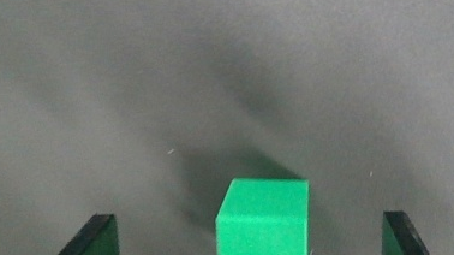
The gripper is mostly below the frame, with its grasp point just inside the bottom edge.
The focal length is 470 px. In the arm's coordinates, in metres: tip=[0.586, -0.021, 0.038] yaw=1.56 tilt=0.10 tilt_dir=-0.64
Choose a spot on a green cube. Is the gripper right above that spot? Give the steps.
Green cube: pixel (263, 239)
Where the gripper would land: (255, 229)
Offset right in the picture ~ 0.003 m
Offset up in the picture ~ -0.005 m
Picture right, in the arm's axes = (cos(yaw), sin(yaw)) = (cos(1.56), sin(1.56)) = (0.011, 1.000)
Picture up, in the arm's axes = (-sin(yaw), cos(yaw)) = (-1.000, 0.011)
Move = offset right * picture right + offset up * picture up = 0.003 * (0.011, 1.000) + (-0.005) * (-1.000, 0.011) = (0.005, 0.003) m
New position = tip + move = (0.586, -0.021) + (0.005, 0.003) = (0.591, -0.018) m
Distance to move = sqrt(0.005**2 + 0.003**2) = 0.006 m
Lined up (within 0.02 m)? 0.006 < 0.02, so yes
